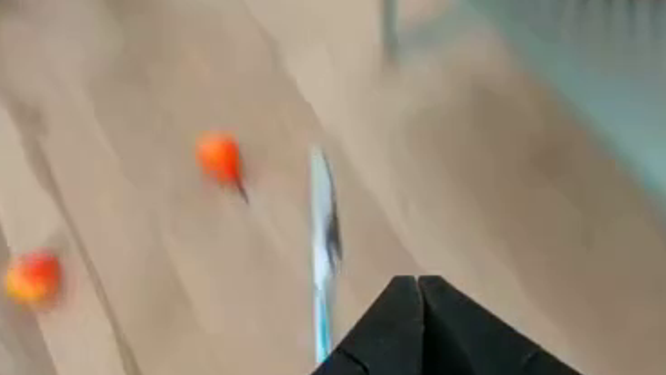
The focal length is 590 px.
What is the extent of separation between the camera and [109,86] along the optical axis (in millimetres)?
467

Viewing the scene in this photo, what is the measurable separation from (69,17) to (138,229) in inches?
8.26

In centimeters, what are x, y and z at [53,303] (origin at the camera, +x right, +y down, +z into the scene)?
(-18.8, 7.8, 39.7)

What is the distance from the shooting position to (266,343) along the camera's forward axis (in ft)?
1.224

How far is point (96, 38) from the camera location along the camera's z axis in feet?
1.599

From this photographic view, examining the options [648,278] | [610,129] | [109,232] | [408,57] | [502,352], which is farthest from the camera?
[408,57]

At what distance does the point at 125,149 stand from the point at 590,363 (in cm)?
35.4

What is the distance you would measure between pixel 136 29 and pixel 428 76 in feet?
0.795

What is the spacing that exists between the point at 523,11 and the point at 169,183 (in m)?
0.270

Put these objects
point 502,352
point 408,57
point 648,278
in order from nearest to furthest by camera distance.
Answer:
point 502,352 < point 648,278 < point 408,57

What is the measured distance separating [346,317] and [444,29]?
0.788 feet

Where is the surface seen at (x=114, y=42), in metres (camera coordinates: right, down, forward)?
(-0.177, -0.118, 0.484)

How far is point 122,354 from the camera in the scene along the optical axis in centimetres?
37.8

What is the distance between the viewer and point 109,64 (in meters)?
0.475

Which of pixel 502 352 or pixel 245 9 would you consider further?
pixel 245 9

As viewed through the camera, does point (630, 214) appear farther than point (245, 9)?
No

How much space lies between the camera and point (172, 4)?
1.625 ft

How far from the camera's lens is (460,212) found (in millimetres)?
398

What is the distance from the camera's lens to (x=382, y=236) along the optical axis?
1.297 feet

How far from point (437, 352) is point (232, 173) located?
0.341m

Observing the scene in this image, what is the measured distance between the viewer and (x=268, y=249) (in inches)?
15.70

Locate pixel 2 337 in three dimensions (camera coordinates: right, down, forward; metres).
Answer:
(-0.218, 0.100, 0.390)

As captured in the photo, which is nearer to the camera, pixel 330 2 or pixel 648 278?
pixel 648 278
